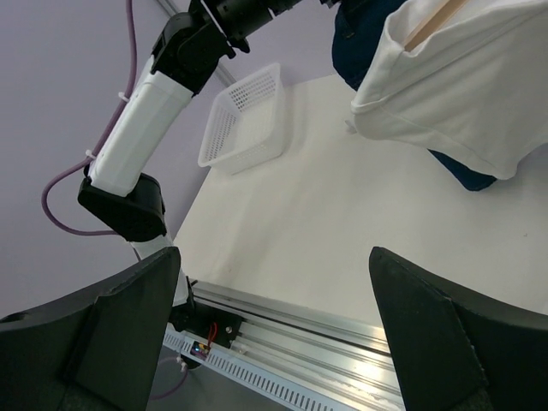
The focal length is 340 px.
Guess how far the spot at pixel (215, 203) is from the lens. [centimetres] 100.3 centimetres
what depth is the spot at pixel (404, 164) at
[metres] 0.703 metres
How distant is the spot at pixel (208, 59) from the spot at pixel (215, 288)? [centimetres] 58.5 centimetres
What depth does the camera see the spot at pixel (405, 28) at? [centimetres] 26.6 centimetres
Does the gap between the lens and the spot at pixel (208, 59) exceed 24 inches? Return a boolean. false
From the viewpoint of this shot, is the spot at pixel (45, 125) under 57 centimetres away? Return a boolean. false
